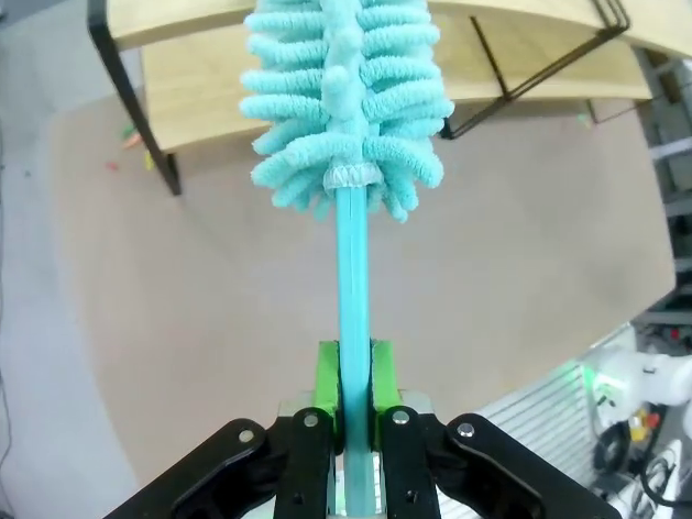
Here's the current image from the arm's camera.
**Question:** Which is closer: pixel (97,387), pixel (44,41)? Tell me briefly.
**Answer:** Pixel (97,387) is the nearer one.

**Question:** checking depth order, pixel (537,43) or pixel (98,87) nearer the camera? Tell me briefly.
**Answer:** Pixel (537,43) is closer to the camera.

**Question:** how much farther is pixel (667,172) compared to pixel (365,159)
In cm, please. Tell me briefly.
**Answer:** 193.5 cm farther.

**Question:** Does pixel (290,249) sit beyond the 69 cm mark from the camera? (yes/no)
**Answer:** No.

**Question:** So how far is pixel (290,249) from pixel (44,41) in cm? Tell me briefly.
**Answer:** They're about 157.4 cm apart.

